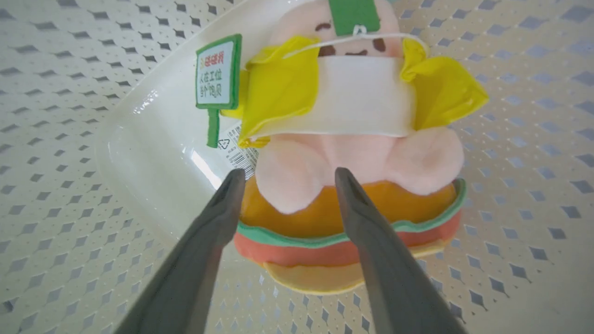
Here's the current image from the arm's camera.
- distance camera to the surface at (226, 317): 18.5 cm
- nearest pick (the surface at (161, 134), the surface at (261, 217)): The surface at (261, 217)
- the surface at (151, 114) depth: 18.5 cm
- the surface at (125, 183) depth (from camera): 19.1 cm
- camera depth of the surface at (44, 264): 12.6 cm
